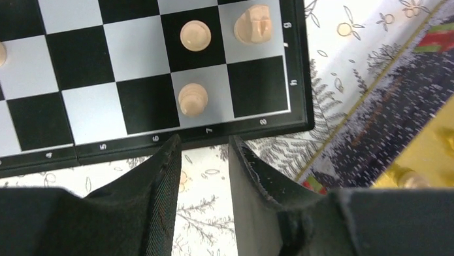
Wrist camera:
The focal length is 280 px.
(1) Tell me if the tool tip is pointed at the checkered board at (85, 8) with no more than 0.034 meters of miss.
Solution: No.
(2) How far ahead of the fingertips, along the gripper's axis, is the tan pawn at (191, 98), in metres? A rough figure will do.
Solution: I'd say 0.02 meters.
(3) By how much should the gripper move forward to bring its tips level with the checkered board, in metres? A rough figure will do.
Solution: 0.06 meters or so.
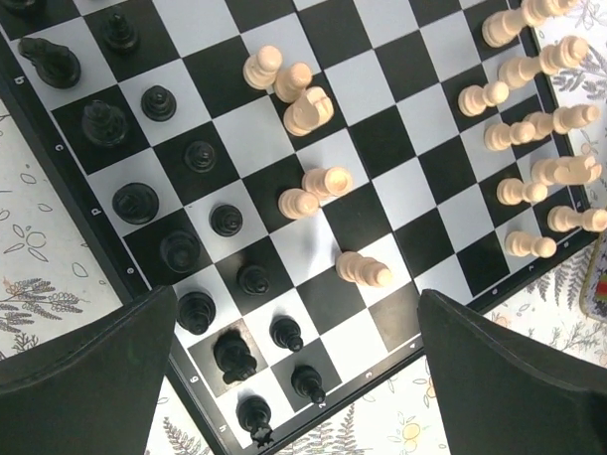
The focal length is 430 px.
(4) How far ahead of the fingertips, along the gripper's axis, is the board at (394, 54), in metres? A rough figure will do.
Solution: I'd say 0.15 meters.
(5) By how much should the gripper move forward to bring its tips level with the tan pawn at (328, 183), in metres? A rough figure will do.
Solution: 0.07 meters or so.
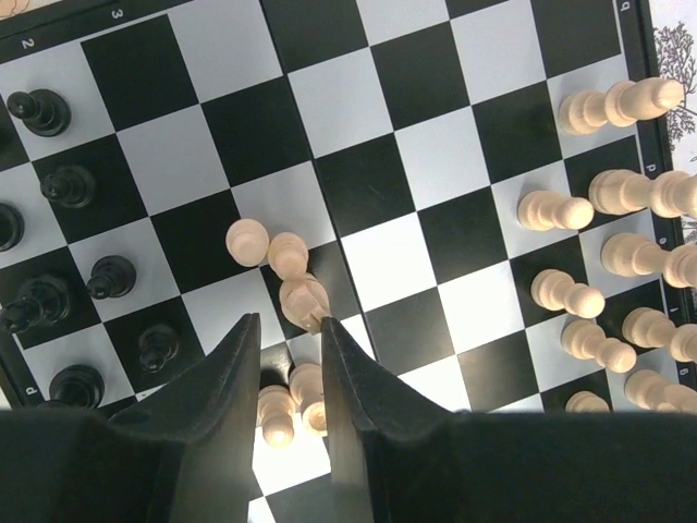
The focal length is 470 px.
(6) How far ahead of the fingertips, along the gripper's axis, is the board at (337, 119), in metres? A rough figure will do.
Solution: I'd say 0.07 meters.
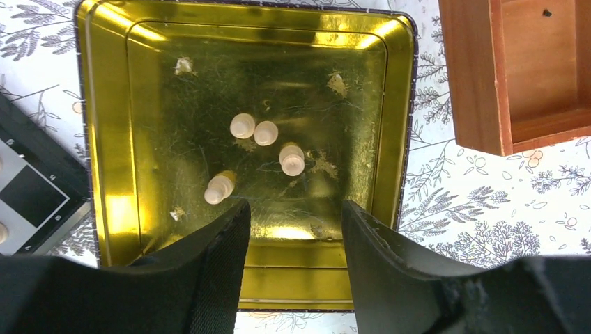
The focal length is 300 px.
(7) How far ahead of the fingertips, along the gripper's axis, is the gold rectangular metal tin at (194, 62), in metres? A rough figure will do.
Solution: I'd say 0.10 meters.
